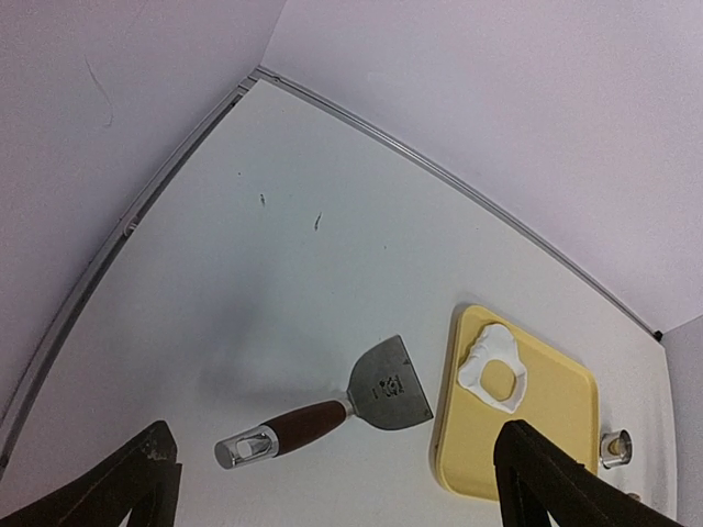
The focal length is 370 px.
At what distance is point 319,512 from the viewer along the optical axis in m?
0.252

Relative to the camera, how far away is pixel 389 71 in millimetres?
456

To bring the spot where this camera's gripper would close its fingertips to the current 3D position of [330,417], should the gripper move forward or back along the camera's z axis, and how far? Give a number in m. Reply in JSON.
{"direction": "forward", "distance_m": 0.164}

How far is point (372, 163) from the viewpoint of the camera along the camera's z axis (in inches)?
19.11

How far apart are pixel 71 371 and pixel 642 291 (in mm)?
970

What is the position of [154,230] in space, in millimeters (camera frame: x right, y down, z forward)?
(-170, -24, 309)

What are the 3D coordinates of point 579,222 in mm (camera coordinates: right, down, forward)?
(414, -60, 562)

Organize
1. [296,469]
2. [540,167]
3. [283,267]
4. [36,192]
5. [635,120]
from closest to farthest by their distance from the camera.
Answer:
1. [36,192]
2. [296,469]
3. [283,267]
4. [635,120]
5. [540,167]

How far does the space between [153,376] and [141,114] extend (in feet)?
0.666

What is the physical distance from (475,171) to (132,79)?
491 mm

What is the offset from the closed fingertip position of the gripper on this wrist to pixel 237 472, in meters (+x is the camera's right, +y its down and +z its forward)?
(-0.079, 0.112, 0.150)

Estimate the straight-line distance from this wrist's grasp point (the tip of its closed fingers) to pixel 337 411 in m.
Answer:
0.187

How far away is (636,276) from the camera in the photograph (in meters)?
0.616

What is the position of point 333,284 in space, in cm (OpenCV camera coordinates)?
(-0.9, 2.8, 36.6)

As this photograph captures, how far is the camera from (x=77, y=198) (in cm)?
21.6

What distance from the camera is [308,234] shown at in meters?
0.383

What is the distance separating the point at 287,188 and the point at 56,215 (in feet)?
0.804

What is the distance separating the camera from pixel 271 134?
16.98 inches

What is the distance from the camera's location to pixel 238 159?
0.390 metres

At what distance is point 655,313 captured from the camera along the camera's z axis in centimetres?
68.8

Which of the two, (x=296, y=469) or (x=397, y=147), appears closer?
(x=296, y=469)

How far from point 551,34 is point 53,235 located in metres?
0.541

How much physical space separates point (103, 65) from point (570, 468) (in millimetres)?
267

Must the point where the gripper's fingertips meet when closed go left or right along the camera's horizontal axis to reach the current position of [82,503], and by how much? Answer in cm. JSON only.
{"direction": "left", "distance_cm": 5.2}

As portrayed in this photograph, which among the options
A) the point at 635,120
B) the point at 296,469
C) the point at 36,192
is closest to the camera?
the point at 36,192

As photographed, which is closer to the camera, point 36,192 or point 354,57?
point 36,192
